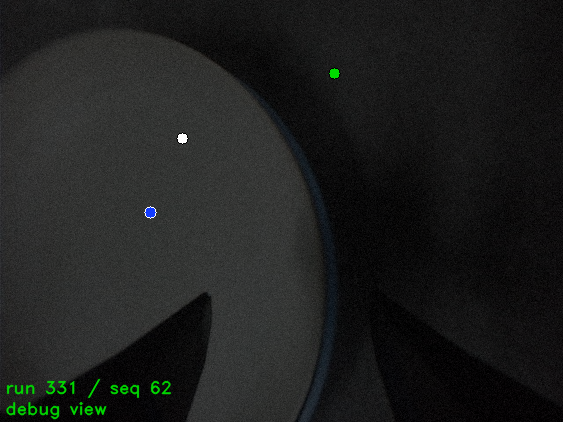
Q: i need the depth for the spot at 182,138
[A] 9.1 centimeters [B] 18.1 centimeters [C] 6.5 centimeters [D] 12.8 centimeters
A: B
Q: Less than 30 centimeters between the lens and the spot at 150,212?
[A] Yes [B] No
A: A
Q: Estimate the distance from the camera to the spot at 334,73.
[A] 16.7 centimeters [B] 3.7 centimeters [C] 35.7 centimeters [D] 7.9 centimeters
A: A
